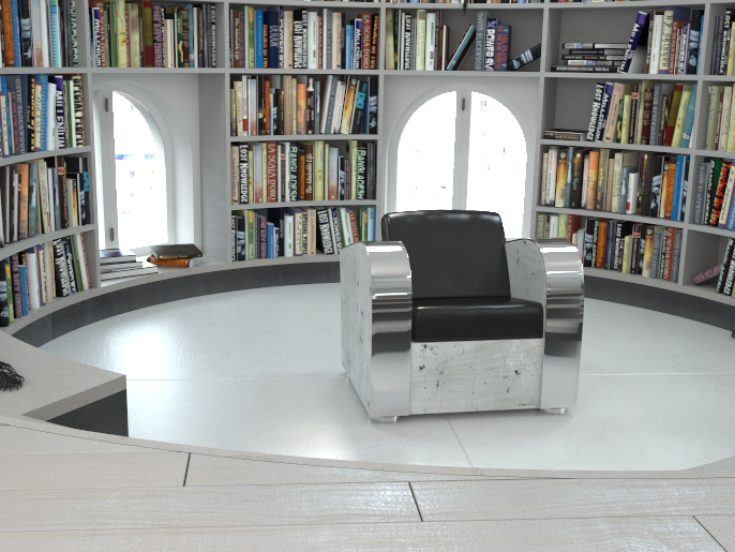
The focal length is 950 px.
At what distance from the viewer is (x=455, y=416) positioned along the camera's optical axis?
3666mm

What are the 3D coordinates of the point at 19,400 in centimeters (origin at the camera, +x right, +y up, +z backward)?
(-84, -30, -226)

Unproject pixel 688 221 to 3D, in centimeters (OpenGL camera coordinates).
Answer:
(170, 29, -510)

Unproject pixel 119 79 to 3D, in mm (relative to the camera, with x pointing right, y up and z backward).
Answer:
(-1372, 1084, -5223)

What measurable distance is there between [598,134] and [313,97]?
5.41 ft

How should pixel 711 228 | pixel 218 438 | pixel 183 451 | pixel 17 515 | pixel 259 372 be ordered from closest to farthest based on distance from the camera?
1. pixel 17 515
2. pixel 183 451
3. pixel 218 438
4. pixel 259 372
5. pixel 711 228

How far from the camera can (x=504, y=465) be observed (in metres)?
3.22

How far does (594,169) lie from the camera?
5.46 metres

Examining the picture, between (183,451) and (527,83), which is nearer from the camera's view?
(183,451)

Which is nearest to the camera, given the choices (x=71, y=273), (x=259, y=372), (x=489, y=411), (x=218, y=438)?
(x=218, y=438)

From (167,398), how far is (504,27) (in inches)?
119

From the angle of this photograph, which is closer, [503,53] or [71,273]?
[71,273]

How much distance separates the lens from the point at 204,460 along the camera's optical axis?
152 centimetres

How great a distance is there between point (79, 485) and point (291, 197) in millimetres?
4325

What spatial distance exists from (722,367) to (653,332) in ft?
1.87

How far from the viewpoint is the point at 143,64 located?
5.02m

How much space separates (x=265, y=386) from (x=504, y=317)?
1055 millimetres

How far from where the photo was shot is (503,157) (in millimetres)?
31095

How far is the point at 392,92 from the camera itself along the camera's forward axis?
5987 millimetres

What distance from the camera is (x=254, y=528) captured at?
1.30 meters

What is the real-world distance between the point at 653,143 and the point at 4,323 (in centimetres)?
347

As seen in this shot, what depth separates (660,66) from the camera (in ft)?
17.0

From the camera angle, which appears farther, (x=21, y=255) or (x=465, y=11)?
(x=465, y=11)
